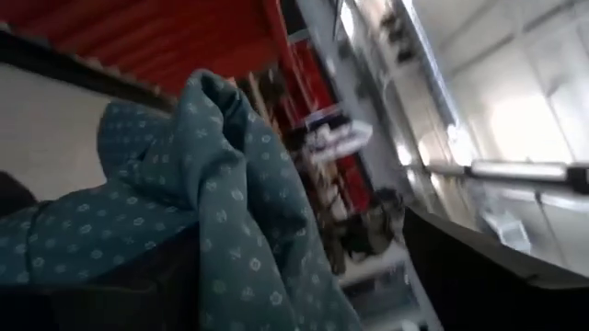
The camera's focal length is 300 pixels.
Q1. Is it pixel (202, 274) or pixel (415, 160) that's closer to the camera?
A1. Pixel (202, 274)

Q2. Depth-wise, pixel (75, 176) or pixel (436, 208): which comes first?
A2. Pixel (75, 176)

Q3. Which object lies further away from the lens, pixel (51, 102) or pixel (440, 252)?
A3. Pixel (51, 102)

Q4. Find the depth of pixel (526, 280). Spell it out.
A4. Two inches

